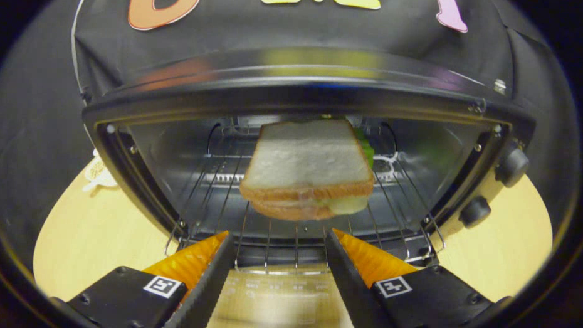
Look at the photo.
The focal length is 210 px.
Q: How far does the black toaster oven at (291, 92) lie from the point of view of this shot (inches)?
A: 2.8 inches.
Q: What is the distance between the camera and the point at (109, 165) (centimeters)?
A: 9.3 centimeters.
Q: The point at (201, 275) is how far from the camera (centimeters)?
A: 8.8 centimeters.
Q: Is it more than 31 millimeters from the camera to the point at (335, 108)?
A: Yes.
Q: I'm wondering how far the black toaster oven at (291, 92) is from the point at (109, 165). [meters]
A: 0.122 meters.
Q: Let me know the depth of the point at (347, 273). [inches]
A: 3.8 inches.
